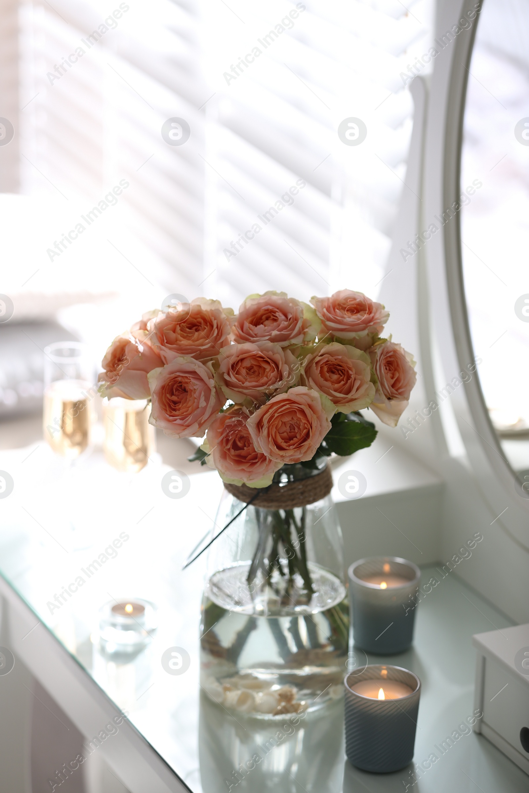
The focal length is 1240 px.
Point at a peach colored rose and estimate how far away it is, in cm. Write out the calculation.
Position in the image: (291, 425)
Edges: (255, 446), (331, 402)
Apparent size = sqrt((331 - 255)**2 + (446 - 402)**2) = 88 px
Actual size ~ 6.7 cm
Distance from the camera = focal length * actual size / apparent size = 1240 * 6.7 / 88 = 94.4 cm
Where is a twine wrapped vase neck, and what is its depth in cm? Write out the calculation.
Position in the image: (286, 492)
Edges: (231, 495), (331, 486)
Apparent size = sqrt((331 - 231)**2 + (495 - 486)**2) = 100 px
Actual size ~ 8.6 cm
Distance from the camera = focal length * actual size / apparent size = 1240 * 8.6 / 100 = 106.6 cm
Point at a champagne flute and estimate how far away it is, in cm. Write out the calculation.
Position in the image: (68, 414)
Edges: (66, 343), (74, 549)
Apparent size = sqrt((74 - 66)**2 + (549 - 343)**2) = 206 px
Actual size ~ 23.2 cm
Distance from the camera = focal length * actual size / apparent size = 1240 * 23.2 / 206 = 139.7 cm
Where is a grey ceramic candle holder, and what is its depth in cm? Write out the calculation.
Position in the image: (381, 722)
Edges: (377, 772), (385, 665)
Apparent size = sqrt((385 - 377)**2 + (772 - 665)**2) = 107 px
Actual size ~ 8.9 cm
Distance from the camera = focal length * actual size / apparent size = 1240 * 8.9 / 107 = 103.1 cm
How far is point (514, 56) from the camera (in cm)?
114.3
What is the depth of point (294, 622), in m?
1.076
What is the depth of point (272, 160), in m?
1.714
